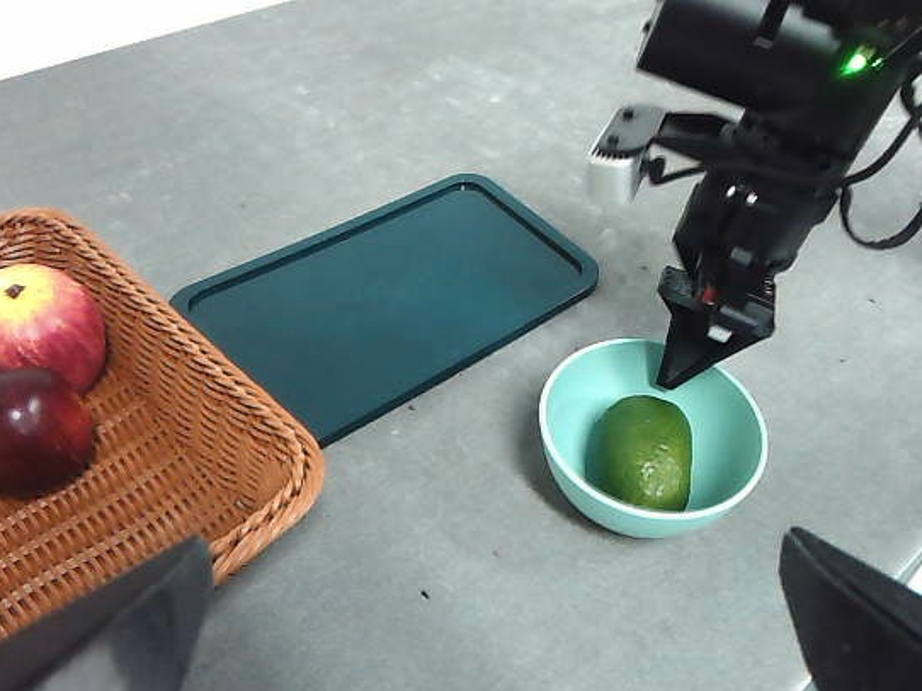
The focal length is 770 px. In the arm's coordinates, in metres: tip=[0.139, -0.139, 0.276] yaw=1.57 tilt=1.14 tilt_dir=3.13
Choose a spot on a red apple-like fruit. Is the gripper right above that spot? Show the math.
Red apple-like fruit: at (33, 324)
Going straight down, the gripper lands: below the image
Offset right in the image ≈ -0.240 m
Offset up in the image ≈ 0.237 m
Image right, in the arm's axes = (cos(yaw), sin(yaw)) = (cos(1.57), sin(1.57)) = (0.001, 1.000)
Image up, in the arm's axes = (-sin(yaw), cos(yaw)) = (-1.000, 0.001)
Move = offset right · image right + offset up · image up = -0.240 · (0.001, 1.000) + 0.237 · (-1.000, 0.001) = (-0.237, -0.240) m
Target = tip + move = (0.139, -0.139) + (-0.237, -0.240) = (-0.098, -0.379) m
Distance to move = √((-0.237)² + (-0.240)²) = 0.337 m
Lined up (within 0.02 m)? 0.337 ≥ 0.02, so no
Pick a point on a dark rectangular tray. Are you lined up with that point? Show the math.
Dark rectangular tray: at (388, 293)
Going straight down, the gripper lands: below the image
Offset right in the image ≈ -0.071 m
Offset up in the image ≈ 0.351 m
Image right, in the arm's axes = (cos(yaw), sin(yaw)) = (cos(1.57), sin(1.57)) = (0.001, 1.000)
Image up, in the arm's axes = (-sin(yaw), cos(yaw)) = (-1.000, 0.001)
Move = offset right · image right + offset up · image up = -0.071 · (0.001, 1.000) + 0.351 · (-1.000, 0.001) = (-0.351, -0.071) m
Target = tip + move = (0.139, -0.139) + (-0.351, -0.071) = (-0.212, -0.210) m
Distance to move = √((-0.351)² + (-0.071)²) = 0.358 m
Lined up (within 0.02 m)? 0.358 ≥ 0.02, so no
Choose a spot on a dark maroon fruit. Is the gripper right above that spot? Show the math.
Dark maroon fruit: at (16, 431)
Going straight down, the gripper lands: below the image
Offset right in the image ≈ -0.228 m
Offset up in the image ≈ 0.176 m
Image right, in the arm's axes = (cos(yaw), sin(yaw)) = (cos(1.57), sin(1.57)) = (0.001, 1.000)
Image up, in the arm's axes = (-sin(yaw), cos(yaw)) = (-1.000, 0.001)
Move = offset right · image right + offset up · image up = -0.228 · (0.001, 1.000) + 0.176 · (-1.000, 0.001) = (-0.176, -0.228) m
Target = tip + move = (0.139, -0.139) + (-0.176, -0.228) = (-0.037, -0.367) m
Distance to move = √((-0.176)² + (-0.228)²) = 0.288 m
Lined up (within 0.02 m)? 0.288 ≥ 0.02, so no
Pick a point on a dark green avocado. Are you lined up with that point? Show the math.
Dark green avocado: at (643, 450)
Going straight down, the gripper lands: below the image
Offset right in the image ≈ 0.082 m
Offset up in the image ≈ 0.191 m
Image right, in the arm's axes = (cos(yaw), sin(yaw)) = (cos(1.57), sin(1.57)) = (0.001, 1.000)
Image up, in the arm's axes = (-sin(yaw), cos(yaw)) = (-1.000, 0.001)
Move = offset right · image right + offset up · image up = 0.082 · (0.001, 1.000) + 0.191 · (-1.000, 0.001) = (-0.191, 0.082) m
Target = tip + move = (0.139, -0.139) + (-0.191, 0.082) = (-0.052, -0.057) m
Distance to move = √((-0.191)² + 0.082²) = 0.208 m
Lined up (within 0.02 m)? 0.208 ≥ 0.02, so no
